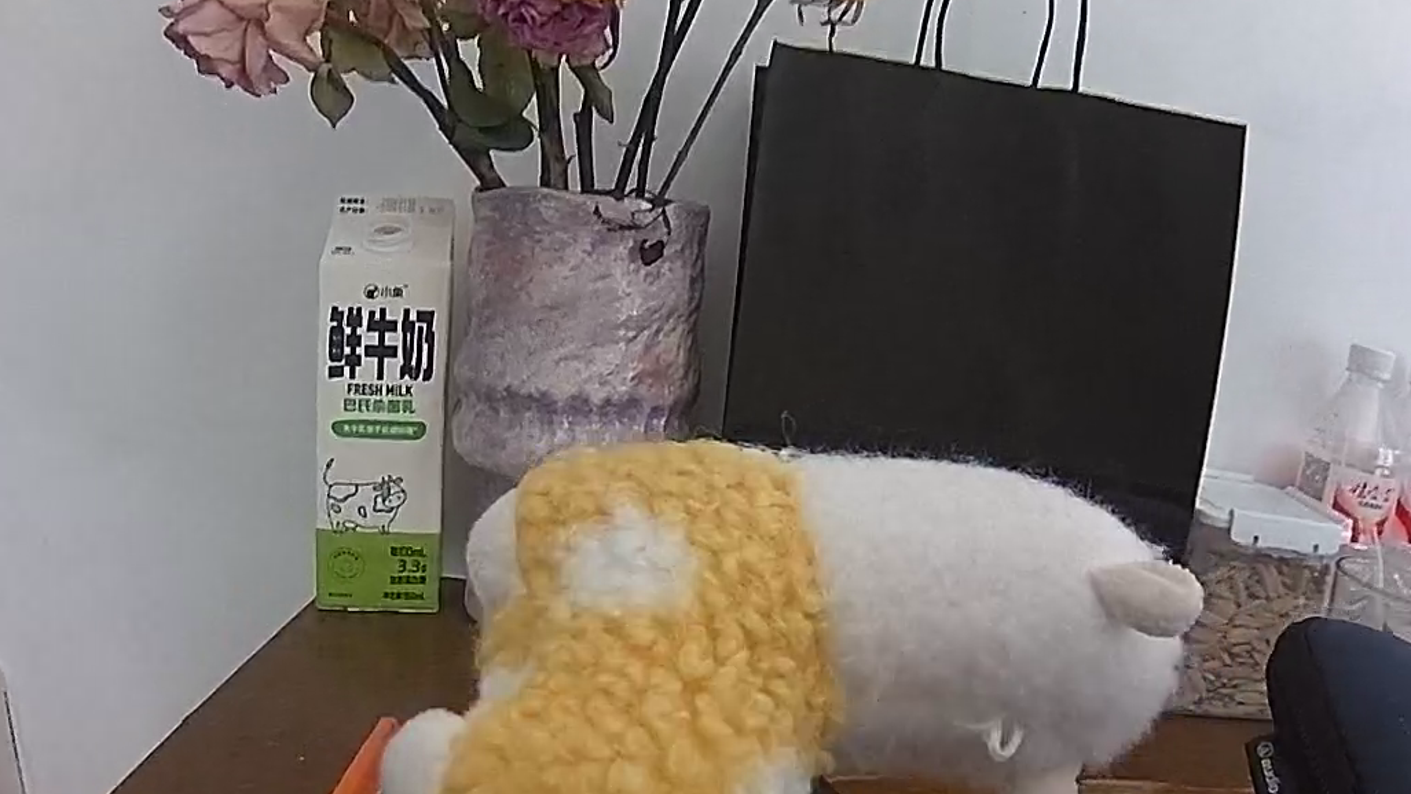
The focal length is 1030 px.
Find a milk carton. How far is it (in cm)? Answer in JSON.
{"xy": [387, 419], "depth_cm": 55.4}
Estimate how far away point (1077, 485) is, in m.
0.493
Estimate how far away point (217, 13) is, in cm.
36.8
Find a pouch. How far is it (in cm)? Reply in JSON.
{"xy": [1395, 749], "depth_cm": 15.1}
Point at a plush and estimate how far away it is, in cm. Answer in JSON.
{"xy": [693, 707], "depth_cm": 12.3}
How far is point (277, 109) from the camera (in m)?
0.604
